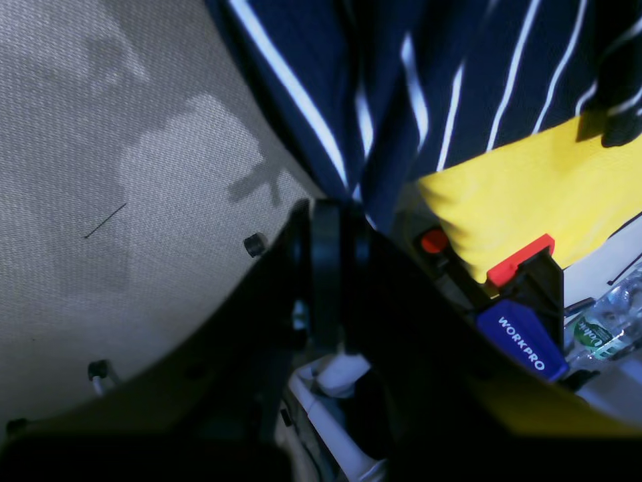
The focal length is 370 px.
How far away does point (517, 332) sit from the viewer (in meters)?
0.242

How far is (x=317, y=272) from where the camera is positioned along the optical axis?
0.310 ft

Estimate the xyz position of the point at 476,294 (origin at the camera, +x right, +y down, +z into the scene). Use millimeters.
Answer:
(122, 42, 283)

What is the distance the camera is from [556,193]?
0.232 meters

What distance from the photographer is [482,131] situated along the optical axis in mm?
151

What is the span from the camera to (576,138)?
19.7 centimetres

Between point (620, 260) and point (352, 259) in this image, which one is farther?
point (620, 260)

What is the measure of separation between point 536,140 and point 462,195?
0.149ft

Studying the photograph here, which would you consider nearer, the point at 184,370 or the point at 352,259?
the point at 184,370

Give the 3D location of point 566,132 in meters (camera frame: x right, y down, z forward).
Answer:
(0.131, -0.058, 0.190)

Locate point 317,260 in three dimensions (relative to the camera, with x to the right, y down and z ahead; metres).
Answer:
(-0.001, 0.005, 0.094)

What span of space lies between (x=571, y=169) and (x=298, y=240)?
203 millimetres

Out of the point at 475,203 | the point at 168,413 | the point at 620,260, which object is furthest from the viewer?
the point at 620,260

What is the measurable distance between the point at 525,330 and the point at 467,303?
50 millimetres

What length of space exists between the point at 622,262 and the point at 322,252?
1.563 feet

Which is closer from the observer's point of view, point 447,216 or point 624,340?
point 447,216

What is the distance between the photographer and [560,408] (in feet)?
0.175

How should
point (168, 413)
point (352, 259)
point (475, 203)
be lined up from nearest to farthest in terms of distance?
point (168, 413) < point (352, 259) < point (475, 203)

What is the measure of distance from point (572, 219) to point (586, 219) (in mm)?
21

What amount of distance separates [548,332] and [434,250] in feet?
0.337

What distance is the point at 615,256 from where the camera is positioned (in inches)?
15.21

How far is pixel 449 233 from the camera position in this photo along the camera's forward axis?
0.225 m

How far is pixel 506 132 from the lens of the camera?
0.156 metres
